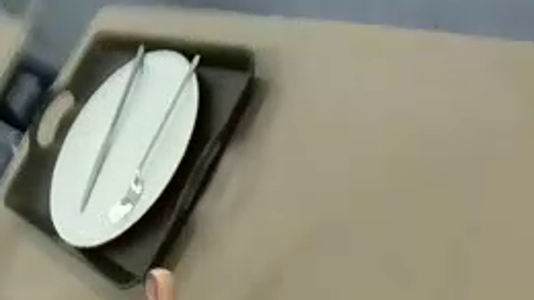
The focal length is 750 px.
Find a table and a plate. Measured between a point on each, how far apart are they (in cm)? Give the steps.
Table: at (520, 233), depth ≈ 51.1 cm
Plate: at (126, 144), depth ≈ 87.9 cm
Difference across the image ≈ 35.4 cm
Depth difference = 87.9 - 51.1 = 36.8 cm
Straight-line distance = √(difference across the image² + depth difference²) = √(35.4² + 36.8²) = 51.1 cm
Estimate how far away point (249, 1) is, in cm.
254.4
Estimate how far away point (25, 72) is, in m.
2.07
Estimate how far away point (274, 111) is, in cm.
74.5
